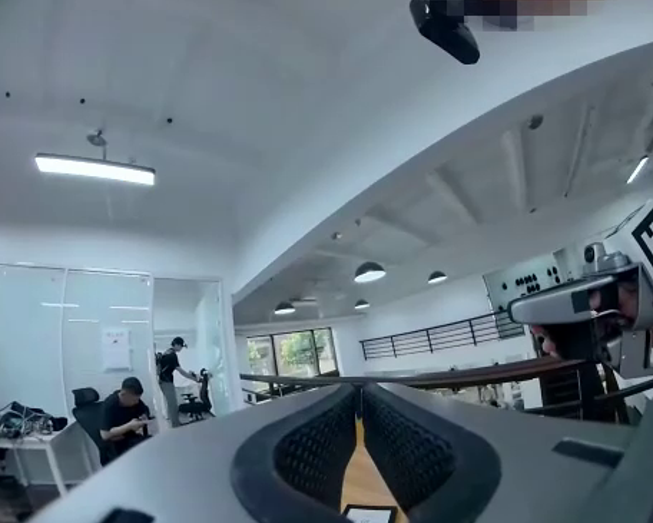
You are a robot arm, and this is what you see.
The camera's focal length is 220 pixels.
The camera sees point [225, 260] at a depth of 3.2 m.
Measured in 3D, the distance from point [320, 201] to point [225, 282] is 2.1 m.
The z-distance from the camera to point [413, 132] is 1.2 m.
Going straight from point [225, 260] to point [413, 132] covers 3.0 m.
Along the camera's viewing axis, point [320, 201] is 1.8 m out.
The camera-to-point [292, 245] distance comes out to 2.0 m.
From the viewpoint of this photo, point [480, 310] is 6.3 m away.
